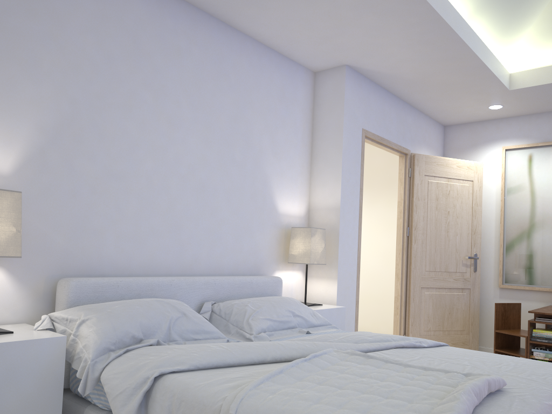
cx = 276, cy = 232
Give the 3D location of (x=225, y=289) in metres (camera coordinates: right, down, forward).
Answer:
(-0.32, 0.36, 2.97)

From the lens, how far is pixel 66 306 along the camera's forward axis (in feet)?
7.25

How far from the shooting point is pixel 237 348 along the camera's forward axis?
200 cm

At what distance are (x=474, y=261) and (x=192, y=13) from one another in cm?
358

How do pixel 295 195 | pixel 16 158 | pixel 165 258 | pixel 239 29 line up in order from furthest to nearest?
1. pixel 295 195
2. pixel 239 29
3. pixel 165 258
4. pixel 16 158

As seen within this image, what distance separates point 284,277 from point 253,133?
1113 millimetres

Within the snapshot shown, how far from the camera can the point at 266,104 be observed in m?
3.52

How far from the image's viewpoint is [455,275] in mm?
4803

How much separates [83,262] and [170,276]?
487 mm

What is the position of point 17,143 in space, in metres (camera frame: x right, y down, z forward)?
(-1.19, -0.41, 2.19)

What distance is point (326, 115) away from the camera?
3.88 meters

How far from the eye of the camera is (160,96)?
2795mm

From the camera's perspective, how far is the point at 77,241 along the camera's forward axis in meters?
2.41

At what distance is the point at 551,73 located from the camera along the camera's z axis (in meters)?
3.99

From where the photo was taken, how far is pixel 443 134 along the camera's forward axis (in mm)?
5386

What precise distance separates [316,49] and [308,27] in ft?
1.14

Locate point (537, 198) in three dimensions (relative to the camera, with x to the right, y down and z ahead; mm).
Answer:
(2591, -343, 4737)

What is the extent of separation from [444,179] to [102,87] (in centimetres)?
348

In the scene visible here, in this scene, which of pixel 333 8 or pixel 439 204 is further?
pixel 439 204

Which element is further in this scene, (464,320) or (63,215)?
(464,320)

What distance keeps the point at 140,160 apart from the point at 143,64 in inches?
21.5

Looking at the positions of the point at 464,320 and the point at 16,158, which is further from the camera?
the point at 464,320

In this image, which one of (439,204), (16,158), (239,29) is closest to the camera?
(16,158)
